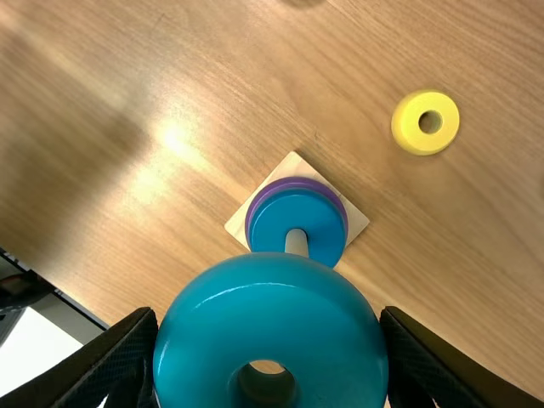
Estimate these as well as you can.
camera range to the peg located at 297,242 (millimeters):
203
point 484,15 distance to camera (millimeters):
244
estimated depth of point 419,254 (millimeters):
282
point 427,222 observed depth (millimeters):
276
